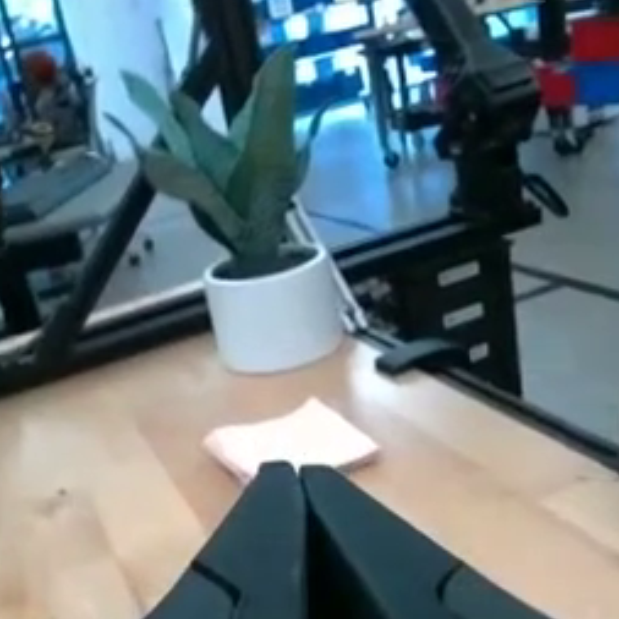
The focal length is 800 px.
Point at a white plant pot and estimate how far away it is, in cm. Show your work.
Location: (272, 307)
Edge pixels: (211, 324), (344, 293)
Size in pixels = √((344 − 211)² + (324 − 293)²) = 137 px
Real size ≈ 10.6 cm
Depth = focal length × real size / size in pixels = 800 × 10.6 / 137 = 61.9 cm
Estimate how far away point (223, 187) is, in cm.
57.3
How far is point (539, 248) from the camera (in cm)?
301.7
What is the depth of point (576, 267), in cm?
273.2
